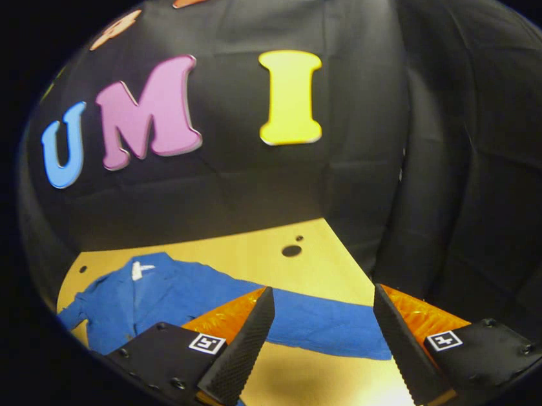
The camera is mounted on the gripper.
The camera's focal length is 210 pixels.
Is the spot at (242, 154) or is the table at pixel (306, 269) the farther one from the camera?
The spot at (242, 154)
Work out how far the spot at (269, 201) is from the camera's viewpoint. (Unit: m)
0.623 metres
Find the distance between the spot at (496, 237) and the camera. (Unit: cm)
28.5 centimetres
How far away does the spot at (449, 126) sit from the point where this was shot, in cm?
39.8 centimetres
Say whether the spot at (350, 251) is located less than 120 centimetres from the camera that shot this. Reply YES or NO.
YES
